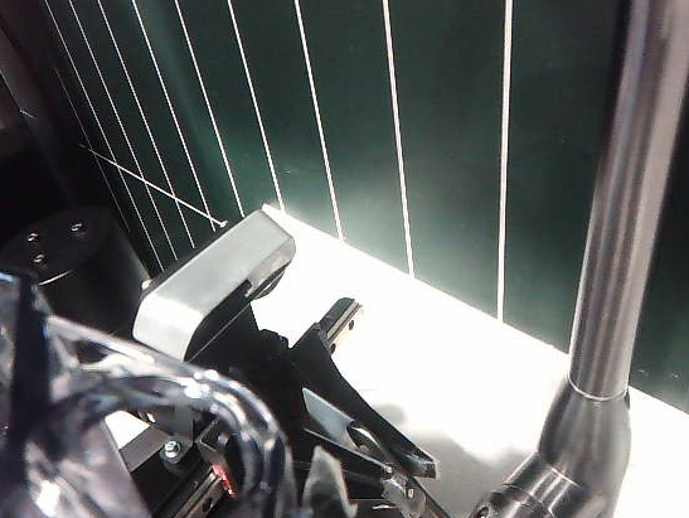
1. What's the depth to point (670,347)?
11.8 in.
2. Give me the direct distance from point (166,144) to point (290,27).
12.1 in.
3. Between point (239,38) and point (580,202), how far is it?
11.0 in.
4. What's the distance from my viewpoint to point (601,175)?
7.0 in.
